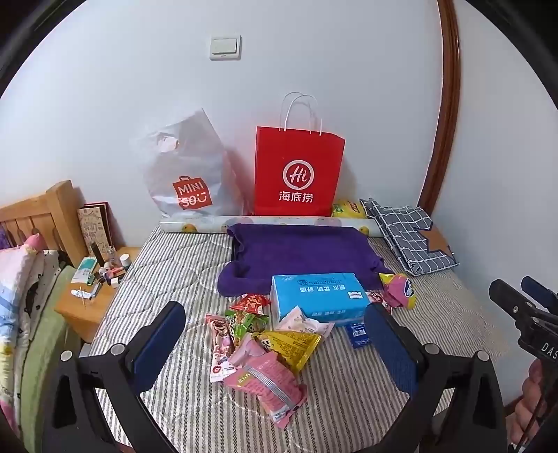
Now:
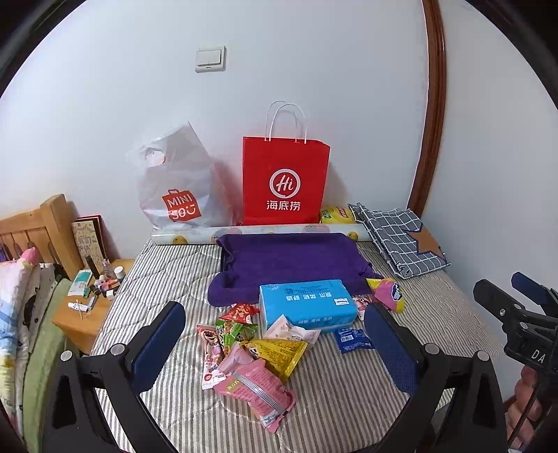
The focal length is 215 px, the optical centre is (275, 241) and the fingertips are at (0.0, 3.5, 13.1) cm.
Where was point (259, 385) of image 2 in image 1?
[271, 378]
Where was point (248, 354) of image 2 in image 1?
[260, 346]
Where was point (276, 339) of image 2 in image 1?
[288, 331]
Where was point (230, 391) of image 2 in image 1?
[240, 384]
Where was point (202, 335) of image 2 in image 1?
[211, 325]
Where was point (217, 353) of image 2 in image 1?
[227, 345]
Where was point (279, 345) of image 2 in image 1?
[292, 337]
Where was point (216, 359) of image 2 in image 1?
[226, 351]
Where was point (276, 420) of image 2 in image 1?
[286, 415]
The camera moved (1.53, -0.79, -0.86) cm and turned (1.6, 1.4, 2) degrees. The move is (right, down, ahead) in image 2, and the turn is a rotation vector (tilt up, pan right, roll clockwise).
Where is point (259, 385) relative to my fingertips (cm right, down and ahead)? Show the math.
Match in image 1: (271, 378)
Lens distortion: too large to triangulate
Depth ≈ 21.5 cm
Right of the camera ≈ -1.9 cm
Down from the camera ≈ 17.2 cm
From the fingertips = (right, down, depth) − fingertips = (-1.9, 17.2, 21.5) − (0.0, 3.5, 13.1) = (-1.9, 13.7, 8.4) cm
Between the fingers? no
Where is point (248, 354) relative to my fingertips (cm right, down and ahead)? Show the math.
Match in image 1: (260, 346)
Lens distortion: too large to triangulate
Depth ≈ 26.4 cm
Right of the camera ≈ -3.7 cm
Down from the camera ≈ 15.4 cm
From the fingertips = (right, down, depth) − fingertips = (-3.7, 15.4, 26.4) − (0.0, 3.5, 13.1) = (-3.7, 11.9, 13.3) cm
Between the fingers? no
